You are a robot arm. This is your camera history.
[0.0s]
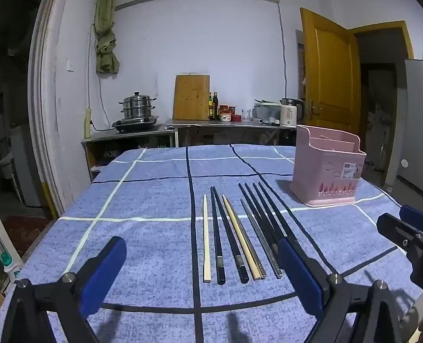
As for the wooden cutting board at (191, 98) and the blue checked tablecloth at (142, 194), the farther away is the wooden cutting board.
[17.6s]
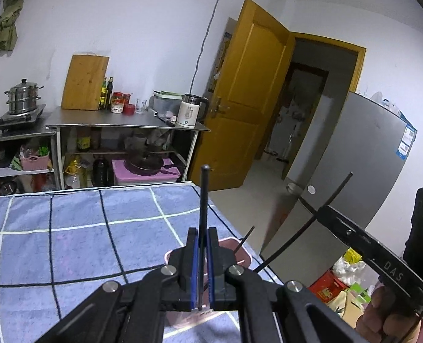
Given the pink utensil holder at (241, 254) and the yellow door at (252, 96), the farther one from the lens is the yellow door.
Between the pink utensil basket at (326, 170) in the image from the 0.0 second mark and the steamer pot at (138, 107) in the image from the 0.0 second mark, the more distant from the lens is the steamer pot.
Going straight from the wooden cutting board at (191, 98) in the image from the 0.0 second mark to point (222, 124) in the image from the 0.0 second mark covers 0.48 m.
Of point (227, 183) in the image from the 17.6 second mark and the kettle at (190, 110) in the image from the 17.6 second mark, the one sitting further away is point (227, 183) in the image from the 17.6 second mark.
